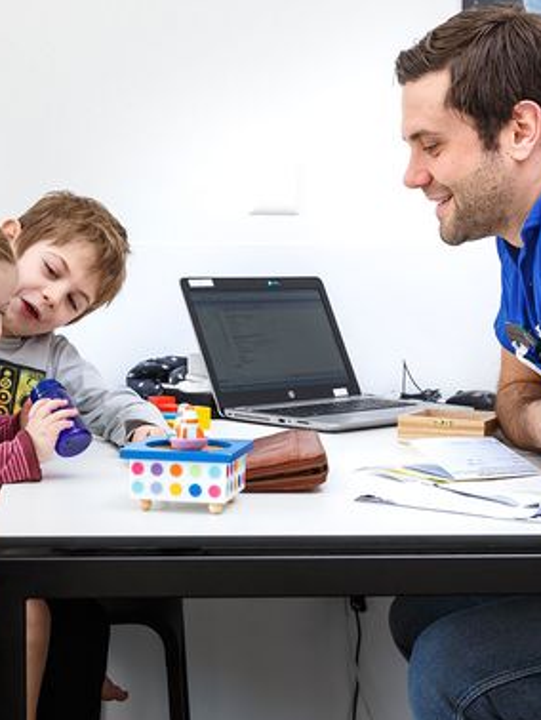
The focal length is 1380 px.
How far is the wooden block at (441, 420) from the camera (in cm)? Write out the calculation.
Edge pixels: (396, 422), (496, 420)
True span: about 15.6 cm
Span in pixels = sqrt((496 - 396)^2 + (422 - 420)^2) = 100 px
Distance from the camera = focal length * true span / span in pixels = 1380 * 15.6 / 100 = 215.3 cm
